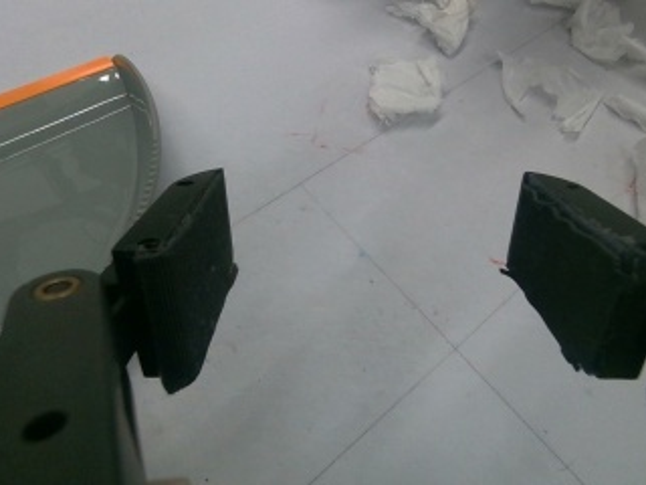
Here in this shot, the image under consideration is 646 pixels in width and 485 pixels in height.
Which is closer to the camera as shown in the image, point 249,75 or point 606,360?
point 606,360

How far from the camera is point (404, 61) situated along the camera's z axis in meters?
0.229

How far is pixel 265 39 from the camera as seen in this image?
0.238 meters

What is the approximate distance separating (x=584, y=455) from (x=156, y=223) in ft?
0.487

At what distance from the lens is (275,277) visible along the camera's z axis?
170 millimetres

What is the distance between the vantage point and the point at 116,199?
7.33 inches

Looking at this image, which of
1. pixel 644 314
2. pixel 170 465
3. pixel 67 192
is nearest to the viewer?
pixel 644 314

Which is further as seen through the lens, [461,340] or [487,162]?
[487,162]

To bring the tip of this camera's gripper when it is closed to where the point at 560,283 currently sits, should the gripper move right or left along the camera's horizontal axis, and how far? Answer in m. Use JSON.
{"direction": "right", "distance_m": 0.039}

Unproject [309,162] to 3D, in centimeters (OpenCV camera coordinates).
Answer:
(-0.6, -3.6, 19.7)

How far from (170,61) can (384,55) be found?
11.1cm

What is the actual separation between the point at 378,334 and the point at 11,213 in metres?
0.155

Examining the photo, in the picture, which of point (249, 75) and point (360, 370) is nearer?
point (360, 370)

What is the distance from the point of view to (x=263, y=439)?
0.142m

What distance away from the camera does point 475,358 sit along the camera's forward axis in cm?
15.4

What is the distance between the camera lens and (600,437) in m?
0.141

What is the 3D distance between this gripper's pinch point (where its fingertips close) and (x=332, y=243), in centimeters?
7.0

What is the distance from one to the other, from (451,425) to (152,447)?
0.317 ft

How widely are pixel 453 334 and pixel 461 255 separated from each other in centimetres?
3.3

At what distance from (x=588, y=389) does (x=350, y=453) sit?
0.087 m

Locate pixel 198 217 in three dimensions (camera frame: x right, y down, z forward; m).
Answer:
(-0.025, -0.005, 0.091)

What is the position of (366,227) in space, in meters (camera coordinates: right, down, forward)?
(0.018, -0.006, 0.181)

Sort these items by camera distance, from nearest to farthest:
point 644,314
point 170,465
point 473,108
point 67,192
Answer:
point 644,314 → point 170,465 → point 67,192 → point 473,108

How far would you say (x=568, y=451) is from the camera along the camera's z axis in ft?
0.456

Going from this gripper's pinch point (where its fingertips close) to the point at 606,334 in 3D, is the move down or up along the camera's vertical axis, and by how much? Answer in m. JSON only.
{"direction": "down", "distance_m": 0.021}

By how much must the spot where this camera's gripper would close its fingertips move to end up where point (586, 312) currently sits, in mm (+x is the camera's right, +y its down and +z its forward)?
(40, 18, -27)

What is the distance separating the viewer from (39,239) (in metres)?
0.177
